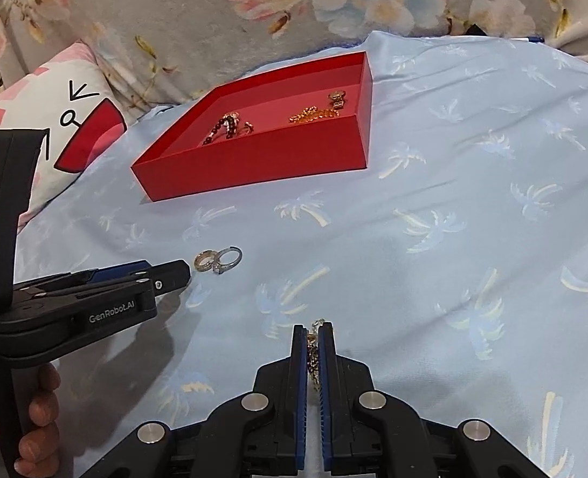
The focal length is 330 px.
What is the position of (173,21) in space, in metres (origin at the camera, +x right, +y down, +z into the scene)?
(-0.242, -0.428, 0.525)

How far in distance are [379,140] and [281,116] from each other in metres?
0.17

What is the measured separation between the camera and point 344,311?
0.17 meters

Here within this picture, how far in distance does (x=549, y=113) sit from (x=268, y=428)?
0.37m

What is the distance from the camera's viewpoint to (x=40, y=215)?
52.4 centimetres

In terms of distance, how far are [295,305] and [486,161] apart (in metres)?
0.19

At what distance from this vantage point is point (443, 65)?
1.243 feet

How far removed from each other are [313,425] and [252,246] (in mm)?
137

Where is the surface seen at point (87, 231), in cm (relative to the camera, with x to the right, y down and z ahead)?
(-25.9, -1.2, 36.1)

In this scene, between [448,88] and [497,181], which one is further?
[448,88]

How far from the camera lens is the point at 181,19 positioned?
1.711ft

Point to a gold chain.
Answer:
(312, 357)

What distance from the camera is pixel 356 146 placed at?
0.843ft

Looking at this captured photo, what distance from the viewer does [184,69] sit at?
0.62m

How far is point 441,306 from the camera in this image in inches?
5.98

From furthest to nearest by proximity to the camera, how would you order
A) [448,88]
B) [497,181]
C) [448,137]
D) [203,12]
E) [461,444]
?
[203,12] → [448,88] → [448,137] → [497,181] → [461,444]

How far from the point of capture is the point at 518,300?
13.6 cm

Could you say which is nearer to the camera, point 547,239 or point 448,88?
point 547,239
